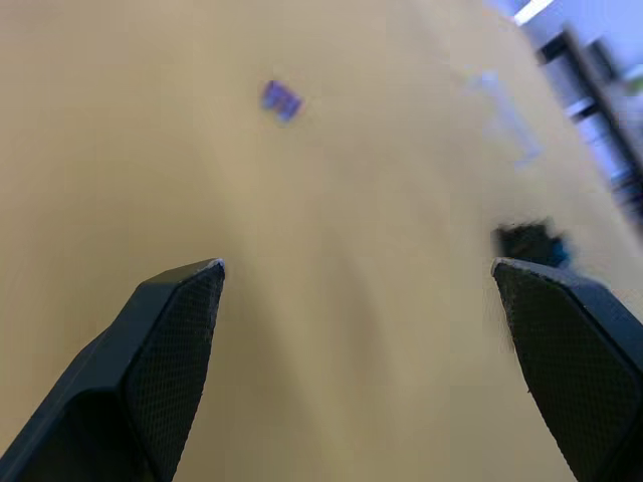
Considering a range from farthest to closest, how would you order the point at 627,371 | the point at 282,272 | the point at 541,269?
the point at 282,272 → the point at 541,269 → the point at 627,371

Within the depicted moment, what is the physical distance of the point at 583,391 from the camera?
67 millimetres

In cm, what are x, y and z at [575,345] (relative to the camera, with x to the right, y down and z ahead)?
(4.4, 1.8, 6.9)

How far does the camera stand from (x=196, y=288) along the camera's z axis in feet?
0.26

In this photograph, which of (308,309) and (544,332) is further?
(308,309)

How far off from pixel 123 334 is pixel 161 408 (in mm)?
14

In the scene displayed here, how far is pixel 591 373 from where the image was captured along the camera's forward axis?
0.213ft

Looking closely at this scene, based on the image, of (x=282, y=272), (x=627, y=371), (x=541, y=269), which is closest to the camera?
(x=627, y=371)

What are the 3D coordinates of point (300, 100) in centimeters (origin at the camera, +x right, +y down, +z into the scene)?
(-1.2, -7.5, 21.3)

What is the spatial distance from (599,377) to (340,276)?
11.4 centimetres

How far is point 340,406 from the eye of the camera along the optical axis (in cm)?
13.9

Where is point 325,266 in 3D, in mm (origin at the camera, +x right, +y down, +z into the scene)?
(1, 11, 169)

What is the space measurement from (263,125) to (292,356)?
110 millimetres

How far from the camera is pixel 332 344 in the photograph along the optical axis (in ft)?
0.49

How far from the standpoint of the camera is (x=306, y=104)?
21.4 cm

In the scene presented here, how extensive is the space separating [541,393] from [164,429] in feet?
0.24

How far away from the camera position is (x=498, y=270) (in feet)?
0.33

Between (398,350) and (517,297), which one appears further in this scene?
(398,350)

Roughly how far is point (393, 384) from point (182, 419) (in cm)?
10.6

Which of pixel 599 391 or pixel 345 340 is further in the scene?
pixel 345 340

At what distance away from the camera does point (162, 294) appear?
7.0 centimetres

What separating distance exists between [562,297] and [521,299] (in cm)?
1.6

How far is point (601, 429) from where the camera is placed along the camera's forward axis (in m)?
0.06
